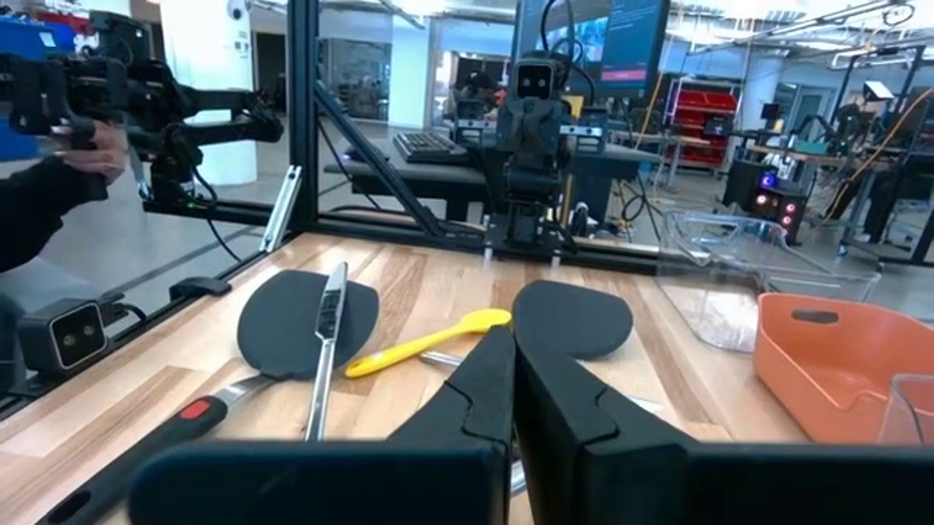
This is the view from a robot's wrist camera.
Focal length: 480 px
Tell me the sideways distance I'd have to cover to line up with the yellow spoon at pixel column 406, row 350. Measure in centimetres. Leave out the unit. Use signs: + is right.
-6.8
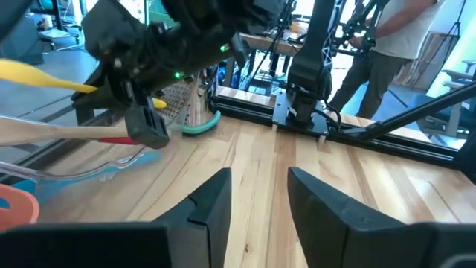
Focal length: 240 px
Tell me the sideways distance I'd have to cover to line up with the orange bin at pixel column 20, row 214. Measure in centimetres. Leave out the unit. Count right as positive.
-18.6
